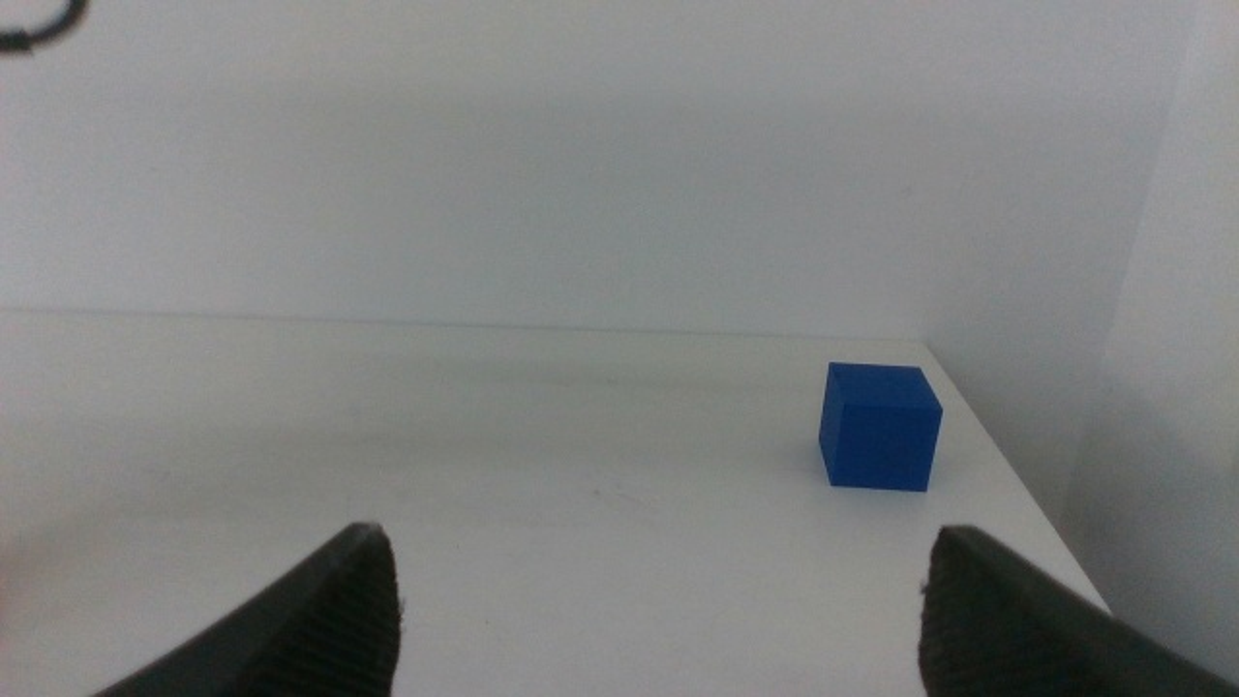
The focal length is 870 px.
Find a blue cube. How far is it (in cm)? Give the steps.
Position in the image: (881, 426)
Edge pixels: (876, 489), (884, 367)
Apparent size = √((884 - 876)² + (489 - 367)²) = 122 px
True size ≈ 7.1 cm
Depth = focal length · true size / apparent size = 870 · 7.1 / 122 = 50.6 cm
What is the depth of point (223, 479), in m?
0.472
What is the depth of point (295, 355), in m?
0.618
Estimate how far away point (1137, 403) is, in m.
0.657
